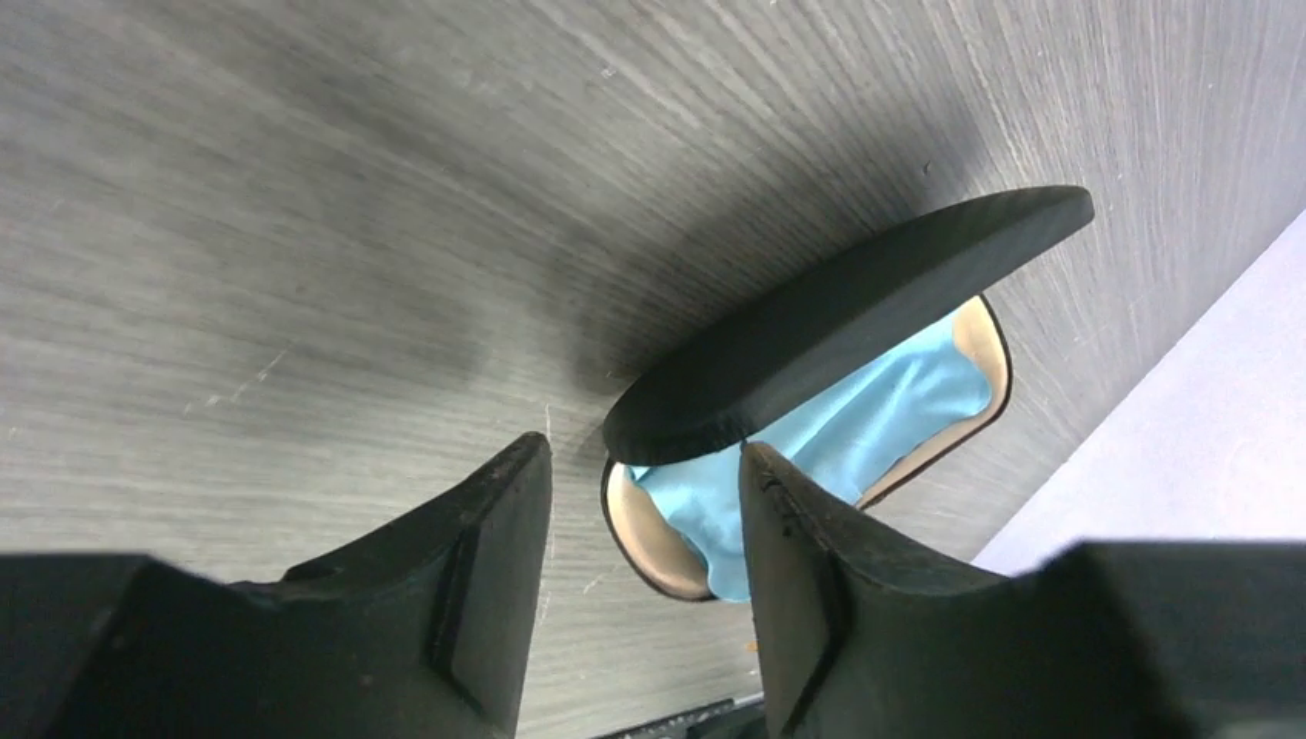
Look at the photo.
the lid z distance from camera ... 16 centimeters
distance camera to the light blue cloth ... 23 centimeters
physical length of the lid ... 14 centimeters
